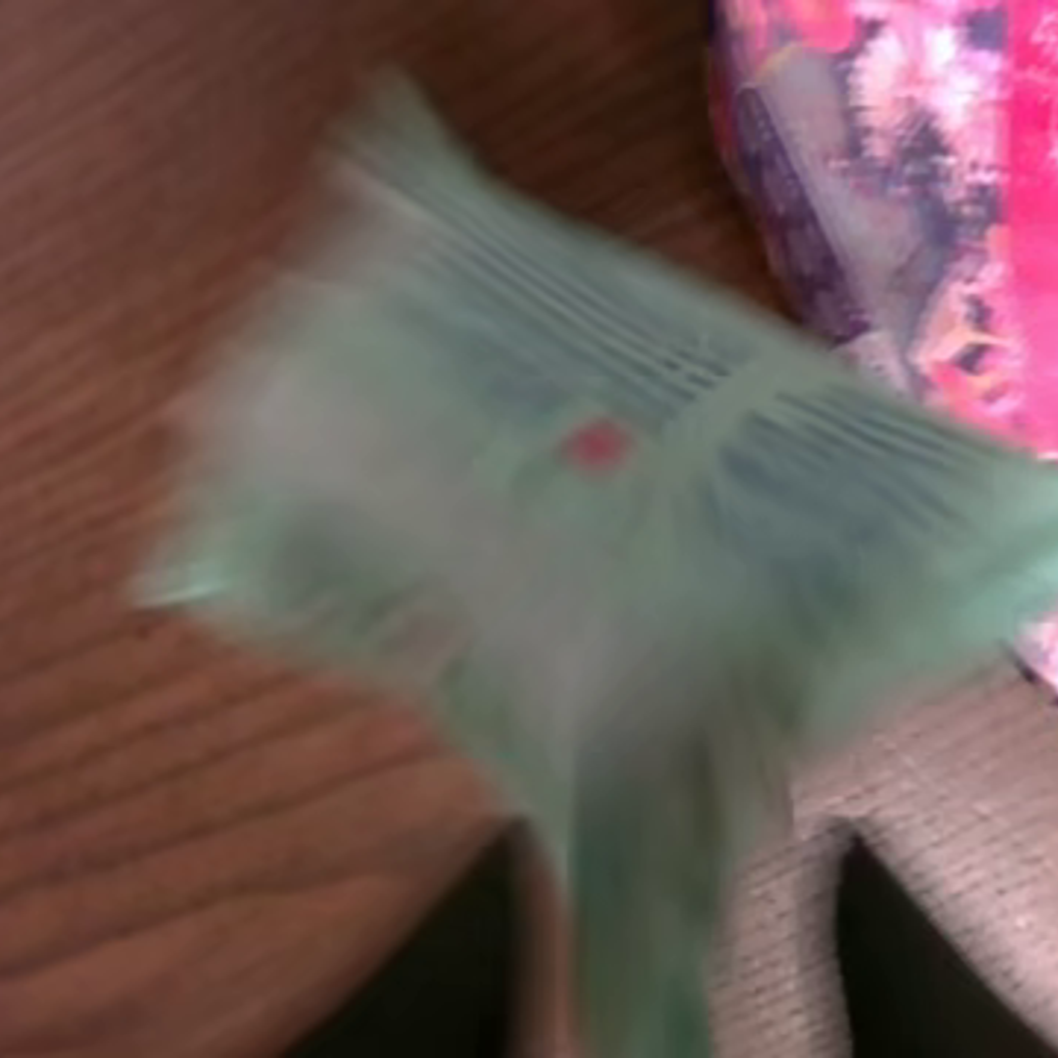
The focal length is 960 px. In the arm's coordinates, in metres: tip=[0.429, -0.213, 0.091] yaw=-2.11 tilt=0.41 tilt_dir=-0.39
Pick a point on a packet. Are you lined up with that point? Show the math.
Packet: at (559, 509)
Going straight down, the gripper lands at: (686, 717)
Error right in the picture ~ -0.024 m
Error up in the picture ~ 0.034 m
Picture right, in the arm's axes = (cos(yaw), sin(yaw)) = (cos(-2.11), sin(-2.11)) = (-0.513, -0.858)
Picture up, in the arm's axes = (-sin(yaw), cos(yaw)) = (0.858, -0.513)
Move = error right * picture right + error up * picture up = -0.024 * (-0.513, -0.858) + 0.034 * (0.858, -0.513) = (0.041, 0.003) m
Target = tip + move = (0.429, -0.213) + (0.041, 0.003) = (0.470, -0.210) m
Distance to move = sqrt(0.041**2 + 0.003**2) = 0.041 m
Lined up (within 0.02 m)? 0.041 >= 0.02, so no
